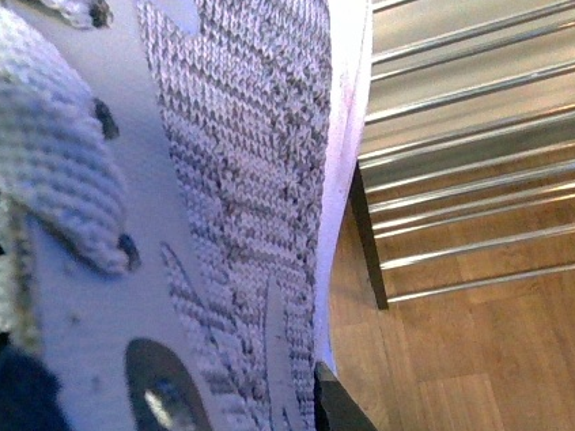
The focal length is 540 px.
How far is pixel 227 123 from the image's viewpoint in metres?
0.08

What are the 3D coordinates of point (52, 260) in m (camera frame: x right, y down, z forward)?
(-0.023, 0.004, 0.051)

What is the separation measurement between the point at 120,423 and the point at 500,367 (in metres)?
0.75

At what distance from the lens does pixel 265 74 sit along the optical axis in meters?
0.08

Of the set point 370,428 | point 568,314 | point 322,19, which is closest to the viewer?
point 370,428

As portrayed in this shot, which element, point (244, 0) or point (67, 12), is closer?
point (67, 12)

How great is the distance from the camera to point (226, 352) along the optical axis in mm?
67

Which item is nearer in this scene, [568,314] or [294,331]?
[294,331]

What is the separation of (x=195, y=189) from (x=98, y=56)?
1.9cm

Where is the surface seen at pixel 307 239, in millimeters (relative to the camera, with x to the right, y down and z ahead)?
(3, 4, 88)

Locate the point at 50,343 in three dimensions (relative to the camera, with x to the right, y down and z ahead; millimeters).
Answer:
(-22, 12, 47)

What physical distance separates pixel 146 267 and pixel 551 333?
30.19 inches

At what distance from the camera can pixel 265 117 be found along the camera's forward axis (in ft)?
0.27

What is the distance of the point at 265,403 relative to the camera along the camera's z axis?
0.07 m

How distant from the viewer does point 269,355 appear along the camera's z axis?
0.248 feet

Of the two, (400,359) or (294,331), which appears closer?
(294,331)

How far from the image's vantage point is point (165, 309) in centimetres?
6.1

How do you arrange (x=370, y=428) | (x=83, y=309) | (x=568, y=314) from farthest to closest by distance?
1. (x=568, y=314)
2. (x=370, y=428)
3. (x=83, y=309)

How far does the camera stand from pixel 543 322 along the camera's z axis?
733mm

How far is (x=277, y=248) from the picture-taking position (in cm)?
8.1

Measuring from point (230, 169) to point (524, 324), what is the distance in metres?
0.75

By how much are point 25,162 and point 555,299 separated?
79.7 centimetres

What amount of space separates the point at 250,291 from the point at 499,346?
731 mm
